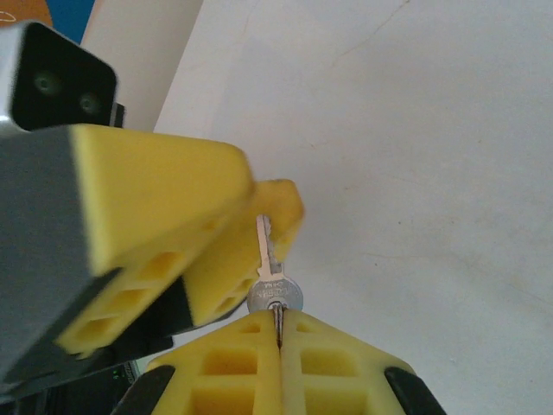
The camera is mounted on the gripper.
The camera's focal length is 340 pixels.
What's the depth to the point at (530,188)?
=> 14.5 cm
please estimate depth for the point at (62,311)
=> 6.6 cm
What's nearer the camera in this picture, the point at (289,167) or the point at (210,260)?
=> the point at (210,260)
distance from camera to the point at (178,328)?
=> 13.3 cm
Kindly provide the distance between the point at (213,54) and the point at (108,108).
=> 33.3 cm
Estimate how far the point at (62,311) lies from the point at (178,328) in the physical scene.
=> 7.2 cm
Need the closer of the point at (108,108) and the point at (213,54) to the camera.
=> the point at (108,108)
